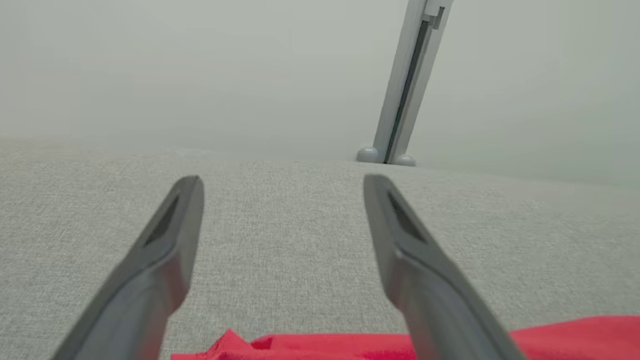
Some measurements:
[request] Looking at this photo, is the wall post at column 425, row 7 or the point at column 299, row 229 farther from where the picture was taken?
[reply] The wall post at column 425, row 7
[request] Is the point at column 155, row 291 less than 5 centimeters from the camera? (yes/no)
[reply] No
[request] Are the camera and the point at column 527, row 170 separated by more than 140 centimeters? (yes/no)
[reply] No
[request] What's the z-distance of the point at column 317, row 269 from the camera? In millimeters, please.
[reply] 279 millimeters
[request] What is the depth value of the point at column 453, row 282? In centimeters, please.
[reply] 7.5 centimeters
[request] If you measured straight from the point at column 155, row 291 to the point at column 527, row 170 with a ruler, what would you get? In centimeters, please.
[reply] 85.4 centimeters
